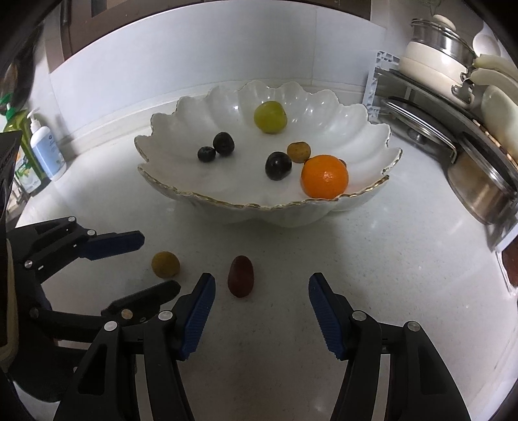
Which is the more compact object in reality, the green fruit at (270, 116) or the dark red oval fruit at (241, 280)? The dark red oval fruit
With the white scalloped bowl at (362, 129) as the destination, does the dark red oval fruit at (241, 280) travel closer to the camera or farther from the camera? Farther
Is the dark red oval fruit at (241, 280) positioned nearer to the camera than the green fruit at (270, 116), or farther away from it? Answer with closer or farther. Closer
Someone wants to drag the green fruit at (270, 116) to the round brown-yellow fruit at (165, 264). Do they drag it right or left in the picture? Left
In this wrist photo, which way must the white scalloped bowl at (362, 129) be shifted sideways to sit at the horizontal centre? Left
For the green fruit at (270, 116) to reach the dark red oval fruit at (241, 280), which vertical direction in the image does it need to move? Down
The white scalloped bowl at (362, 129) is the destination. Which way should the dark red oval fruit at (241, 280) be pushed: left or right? Right
